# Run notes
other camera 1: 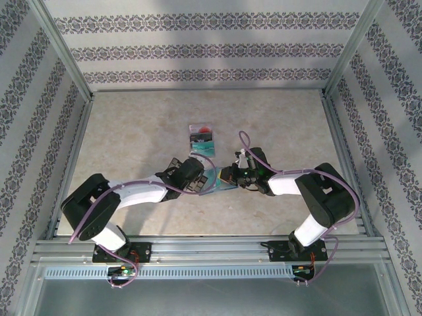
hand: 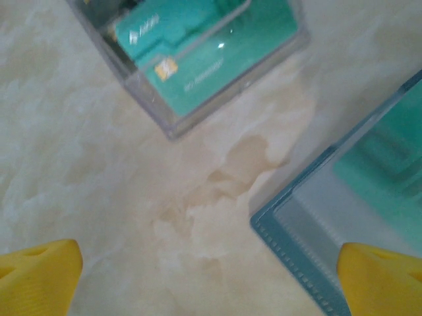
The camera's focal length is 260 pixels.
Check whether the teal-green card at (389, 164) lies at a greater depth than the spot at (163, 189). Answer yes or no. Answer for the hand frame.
no
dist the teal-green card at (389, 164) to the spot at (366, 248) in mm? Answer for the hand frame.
roughly 53mm
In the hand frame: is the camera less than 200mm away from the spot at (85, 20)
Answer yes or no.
yes
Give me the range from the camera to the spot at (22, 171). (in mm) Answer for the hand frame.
roughly 196mm
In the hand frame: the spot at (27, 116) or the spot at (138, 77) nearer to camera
the spot at (138, 77)
